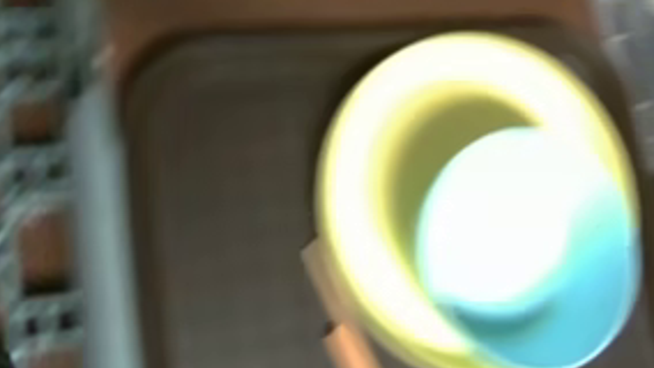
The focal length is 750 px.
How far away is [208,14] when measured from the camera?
0.40 m

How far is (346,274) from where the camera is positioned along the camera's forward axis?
1.247 feet

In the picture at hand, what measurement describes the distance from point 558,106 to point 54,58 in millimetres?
276

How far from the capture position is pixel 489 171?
0.41 m

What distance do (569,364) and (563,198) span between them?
0.307ft

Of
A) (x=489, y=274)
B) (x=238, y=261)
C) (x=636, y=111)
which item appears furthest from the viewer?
(x=636, y=111)

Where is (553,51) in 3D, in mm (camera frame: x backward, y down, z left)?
(-447, -81, -138)

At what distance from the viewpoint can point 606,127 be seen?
452 mm

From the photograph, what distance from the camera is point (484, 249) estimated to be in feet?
1.34

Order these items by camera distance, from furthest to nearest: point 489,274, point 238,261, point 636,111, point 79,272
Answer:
point 636,111 > point 489,274 > point 238,261 > point 79,272

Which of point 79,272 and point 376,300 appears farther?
point 376,300

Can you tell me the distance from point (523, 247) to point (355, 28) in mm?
155

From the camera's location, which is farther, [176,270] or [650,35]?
[650,35]

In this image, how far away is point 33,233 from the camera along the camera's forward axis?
0.34 metres

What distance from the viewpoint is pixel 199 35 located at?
0.39m

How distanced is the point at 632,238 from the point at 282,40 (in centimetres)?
21.0

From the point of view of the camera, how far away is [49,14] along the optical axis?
35.8 centimetres

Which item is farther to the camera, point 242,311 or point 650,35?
point 650,35

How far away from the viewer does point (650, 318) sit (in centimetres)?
43.8

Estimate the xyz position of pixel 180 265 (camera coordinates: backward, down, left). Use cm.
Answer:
(-36.4, 3.8, 7.0)

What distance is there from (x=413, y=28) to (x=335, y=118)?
7.7 centimetres

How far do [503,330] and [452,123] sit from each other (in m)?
0.12

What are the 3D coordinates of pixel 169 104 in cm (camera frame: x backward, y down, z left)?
(-37.5, -4.0, 7.9)
